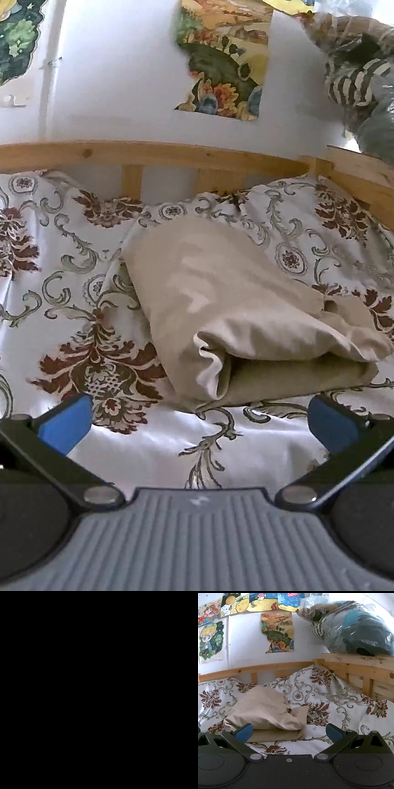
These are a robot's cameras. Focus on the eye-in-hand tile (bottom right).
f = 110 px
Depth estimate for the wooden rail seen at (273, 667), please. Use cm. 84.5
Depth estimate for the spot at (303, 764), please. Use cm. 4.8
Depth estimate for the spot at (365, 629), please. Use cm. 39.1
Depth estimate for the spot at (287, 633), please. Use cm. 86.9
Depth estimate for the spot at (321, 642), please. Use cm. 96.0
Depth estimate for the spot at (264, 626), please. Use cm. 80.1
